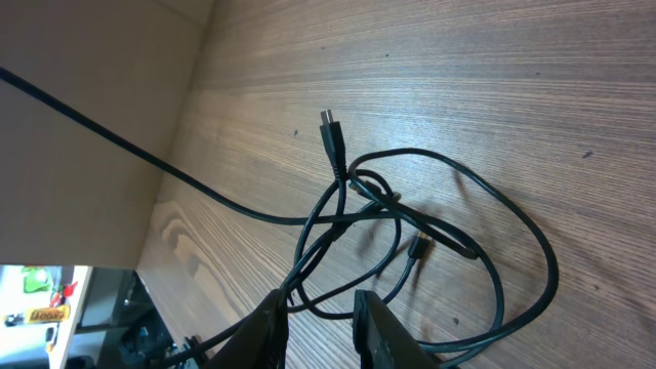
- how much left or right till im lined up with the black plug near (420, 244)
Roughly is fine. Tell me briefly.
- Roughly 9 cm right for the black plug near (420, 244).
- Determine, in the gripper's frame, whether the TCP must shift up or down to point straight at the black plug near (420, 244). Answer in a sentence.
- In the gripper's own frame, pointing straight at the black plug near (420, 244) requires the gripper to move down.
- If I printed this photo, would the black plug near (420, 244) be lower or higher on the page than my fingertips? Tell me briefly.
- In the photo, the black plug near (420, 244) appears higher than the fingertips.
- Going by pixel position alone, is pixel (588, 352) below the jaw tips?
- Yes.
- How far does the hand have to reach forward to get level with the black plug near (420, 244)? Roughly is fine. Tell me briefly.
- 20 cm or so.
